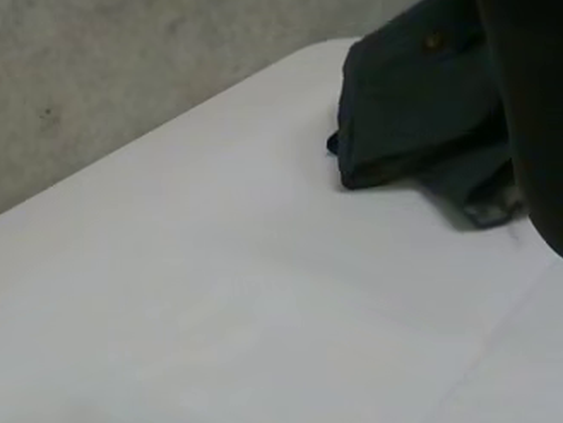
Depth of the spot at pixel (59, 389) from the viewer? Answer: 15.2 inches
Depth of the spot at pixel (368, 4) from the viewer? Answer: 43.1 inches
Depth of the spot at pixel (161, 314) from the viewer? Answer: 16.9 inches
